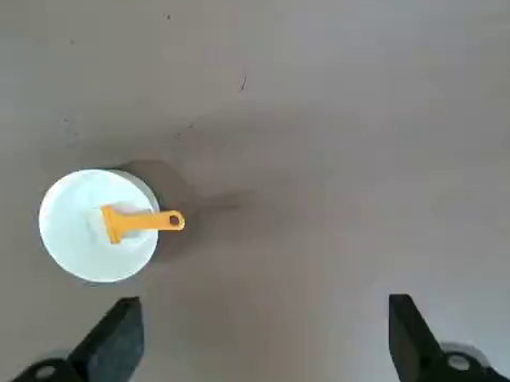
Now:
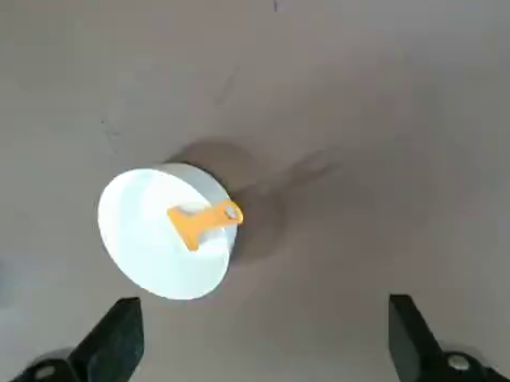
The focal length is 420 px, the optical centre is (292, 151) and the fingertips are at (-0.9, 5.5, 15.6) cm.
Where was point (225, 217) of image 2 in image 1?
[165, 222]
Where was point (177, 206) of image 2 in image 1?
[113, 206]
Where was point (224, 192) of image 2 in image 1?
[157, 204]
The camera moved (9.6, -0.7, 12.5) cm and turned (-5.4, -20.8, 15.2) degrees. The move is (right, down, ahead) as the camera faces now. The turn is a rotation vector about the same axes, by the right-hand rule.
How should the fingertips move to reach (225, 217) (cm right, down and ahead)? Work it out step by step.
Match in image 1: (165, 222)
Lens distortion: small
Without the rotation = (165, 222) rotated by (5.4, 20.8, -15.2) degrees = (337, 190)
Parallax in x = 337 − 225 = 112 px
Pixels from centre = 337 − 292 = 45 px
Depth = (focal length × move right − pixels from centre × move ahead) ÷ parallax = (420 × 9.6 − 45 × 12.5) ÷ 112 = (4032 − 562.5) ÷ 112 = 3469.5 ÷ 112 = 31.0 cm
Right of the camera = (x − centre x) × depth ÷ focal length = (225 − 292) × 31.0 ÷ 420 = -4.9 cm
Down from the camera = (y − centre y) × depth ÷ focal length = (217 − 151) × 31.0 ÷ 420 = 4.9 cm
From the fingertips = (right, down, depth) − fingertips = (-4.9, 4.9, 31.0) − (-0.9, 5.5, 15.6) = (-4.0, -0.6, 15.4) cm
Is that point where the fingertips would close? no
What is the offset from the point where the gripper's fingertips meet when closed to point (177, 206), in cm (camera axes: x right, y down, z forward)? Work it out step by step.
Match in image 1: (113, 206)
Lens distortion: small
Without the rotation = (113, 206) rotated by (5.4, 20.8, -15.2) degrees = (288, 185)
Parallax in x = 288 − 177 = 111 px
Pixels from centre = 288 − 292 = -4 px
Depth = (focal length × move right − pixels from centre × move ahead) ÷ parallax = (420 × 9.6 − (-4) × 12.5) ÷ 111 = (4032 − (-50)) ÷ 111 = 4082 ÷ 111 = 36.8 cm
Right of the camera = (x − centre x) × depth ÷ focal length = (177 − 292) × 36.8 ÷ 420 = -10.1 cm
Down from the camera = (y − centre y) × depth ÷ focal length = (206 − 151) × 36.8 ÷ 420 = 4.8 cm
From the fingertips = (right, down, depth) − fingertips = (-10.1, 4.8, 36.8) − (-0.9, 5.5, 15.6) = (-9.2, -0.7, 21.2) cm
Is that point where the fingertips would close? no
